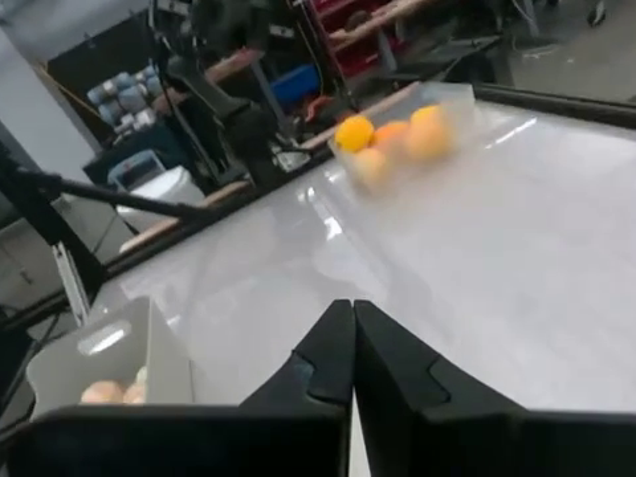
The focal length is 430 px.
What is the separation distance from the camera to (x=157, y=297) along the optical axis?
25.04 inches

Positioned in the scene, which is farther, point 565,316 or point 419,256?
point 419,256

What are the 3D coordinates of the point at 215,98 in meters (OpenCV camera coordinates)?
(-0.176, -0.238, 0.731)

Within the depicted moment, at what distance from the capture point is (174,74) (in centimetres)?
81.0

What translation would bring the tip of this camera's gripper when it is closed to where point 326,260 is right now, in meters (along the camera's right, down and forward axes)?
(0.000, 0.007, 0.400)

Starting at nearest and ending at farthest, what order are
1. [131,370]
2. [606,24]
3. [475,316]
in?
[475,316] < [131,370] < [606,24]

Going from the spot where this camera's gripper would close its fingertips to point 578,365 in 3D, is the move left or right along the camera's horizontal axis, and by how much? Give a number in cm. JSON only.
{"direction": "right", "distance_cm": 15.4}

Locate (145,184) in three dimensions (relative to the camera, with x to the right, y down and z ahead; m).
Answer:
(-1.092, -0.338, 2.694)

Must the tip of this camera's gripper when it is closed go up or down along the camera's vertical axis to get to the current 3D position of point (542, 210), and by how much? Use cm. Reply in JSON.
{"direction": "up", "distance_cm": 4.6}

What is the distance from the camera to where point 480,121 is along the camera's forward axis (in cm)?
63.8

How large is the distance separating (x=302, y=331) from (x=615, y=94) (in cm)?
238.8

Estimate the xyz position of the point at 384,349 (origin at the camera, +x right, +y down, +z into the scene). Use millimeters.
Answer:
(12, 20, 78)

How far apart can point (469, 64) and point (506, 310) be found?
57.8 cm

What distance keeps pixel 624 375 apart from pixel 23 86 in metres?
5.704

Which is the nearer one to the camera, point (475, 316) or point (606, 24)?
point (475, 316)

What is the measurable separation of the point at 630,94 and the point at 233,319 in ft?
7.774

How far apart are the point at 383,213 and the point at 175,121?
8.468 feet

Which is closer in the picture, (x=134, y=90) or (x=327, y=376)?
(x=327, y=376)

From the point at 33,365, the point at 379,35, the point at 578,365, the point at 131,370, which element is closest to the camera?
the point at 578,365

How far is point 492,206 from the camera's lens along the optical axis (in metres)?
0.449

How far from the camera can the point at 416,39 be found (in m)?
3.486

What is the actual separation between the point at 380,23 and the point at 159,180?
2122 millimetres

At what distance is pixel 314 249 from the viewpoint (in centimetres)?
53.9

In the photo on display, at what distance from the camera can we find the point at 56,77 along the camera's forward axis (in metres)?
4.374

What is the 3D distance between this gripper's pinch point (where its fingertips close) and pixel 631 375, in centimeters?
23.1

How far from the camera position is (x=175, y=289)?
62.8 centimetres

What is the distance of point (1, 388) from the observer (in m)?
2.518
